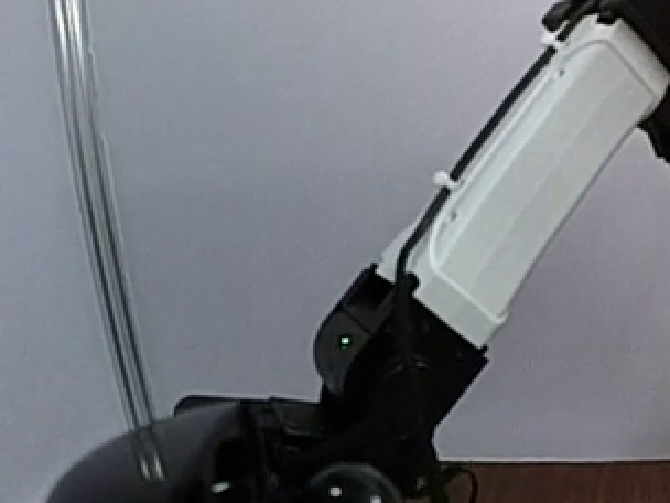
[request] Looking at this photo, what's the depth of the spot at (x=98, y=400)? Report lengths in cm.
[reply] Its depth is about 90.8 cm.
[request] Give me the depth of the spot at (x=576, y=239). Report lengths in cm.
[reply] Somewhere near 71.8 cm.
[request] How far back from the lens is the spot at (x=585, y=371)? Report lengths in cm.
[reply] Depth: 74.2 cm.
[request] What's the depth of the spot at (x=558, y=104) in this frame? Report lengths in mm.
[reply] Maybe 348 mm.
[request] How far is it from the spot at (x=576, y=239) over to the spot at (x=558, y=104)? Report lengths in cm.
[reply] 39.7 cm
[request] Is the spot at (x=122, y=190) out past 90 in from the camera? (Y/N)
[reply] N
